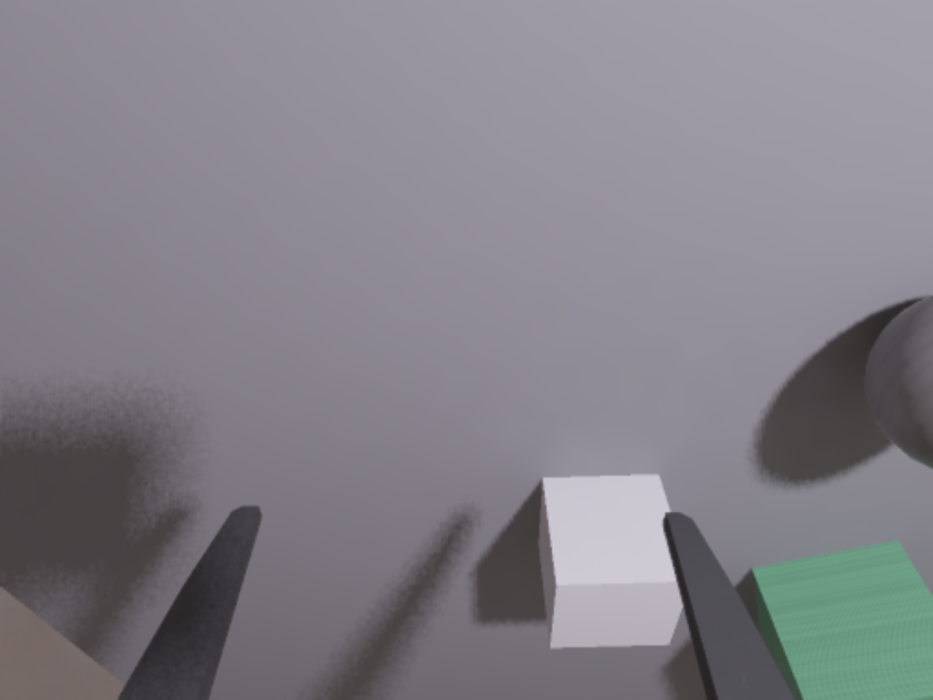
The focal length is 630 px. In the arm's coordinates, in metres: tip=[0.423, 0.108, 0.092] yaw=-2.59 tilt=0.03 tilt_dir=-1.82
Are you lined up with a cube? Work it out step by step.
Cube: at (848, 624)
Going straight down, the gripper lands at: (461, 318)
Error right in the image ~ 0.154 m
Error up in the image ~ -0.126 m
Image right, in the arm's axes = (cos(yaw), sin(yaw)) = (cos(-2.59), sin(-2.59)) = (-0.852, -0.524)
Image up, in the arm's axes = (-sin(yaw), cos(yaw)) = (0.524, -0.852)
Move = error right * image right + error up * image up = 0.154 * (-0.852, -0.524) + (-0.126) * (0.524, -0.852) = (-0.197, 0.027) m
New position = tip + move = (0.423, 0.108) + (-0.197, 0.027) = (0.226, 0.135) m
Distance to move = sqrt((-0.197)**2 + 0.027**2) = 0.199 m
Lined up (within 0.02 m)? 0.199 >= 0.02, so no
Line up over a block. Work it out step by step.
Block: at (607, 562)
Going straight down, the gripper lands at: (461, 318)
Error right in the image ~ 0.049 m
Error up in the image ~ -0.073 m
Image right, in the arm's axes = (cos(yaw), sin(yaw)) = (cos(-2.59), sin(-2.59)) = (-0.852, -0.524)
Image up, in the arm's axes = (-sin(yaw), cos(yaw)) = (0.524, -0.852)
Move = error right * image right + error up * image up = 0.049 * (-0.852, -0.524) + (-0.073) * (0.524, -0.852) = (-0.080, 0.037) m
New position = tip + move = (0.423, 0.108) + (-0.080, 0.037) = (0.343, 0.145) m
Distance to move = sqrt((-0.080)**2 + 0.037**2) = 0.088 m
Lined up already (within 0.02 m)? 0.088 >= 0.02, so no
